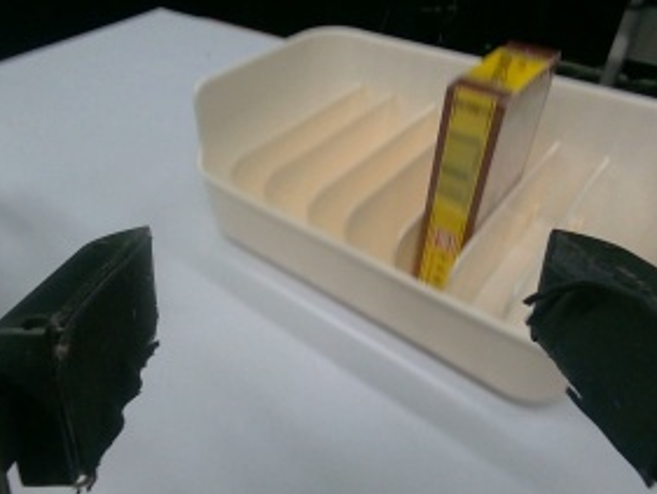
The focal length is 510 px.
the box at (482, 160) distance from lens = 202 mm
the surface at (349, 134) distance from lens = 303 mm
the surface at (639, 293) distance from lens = 76 mm
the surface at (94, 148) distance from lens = 401 mm
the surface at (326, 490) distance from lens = 203 mm
